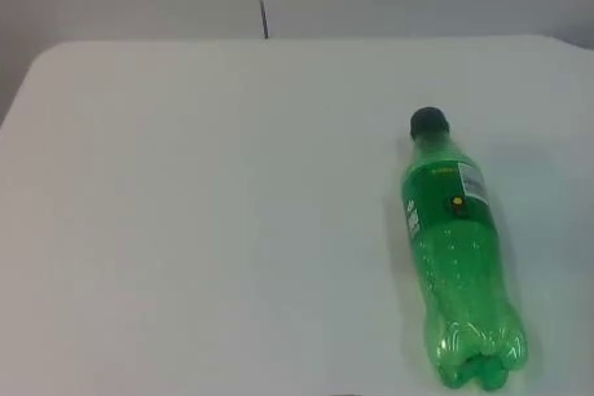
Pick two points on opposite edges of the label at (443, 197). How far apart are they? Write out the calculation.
Real size ≈ 5.8 cm
Opposite edges: (403, 203), (486, 192)
Size in pixels = √((486 − 403)² + (203 − 192)²) = 84 px
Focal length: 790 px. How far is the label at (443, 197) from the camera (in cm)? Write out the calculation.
Distance from the camera = focal length × real size / size in pixels = 790 × 5.8 / 84 = 54.5 cm
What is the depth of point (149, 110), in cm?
68.6
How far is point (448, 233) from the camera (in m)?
0.51
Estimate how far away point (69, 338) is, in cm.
52.2
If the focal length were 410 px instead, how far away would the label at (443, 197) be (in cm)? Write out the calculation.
Distance from the camera = focal length × real size / size in pixels = 410 × 5.8 / 84 = 28.3 cm
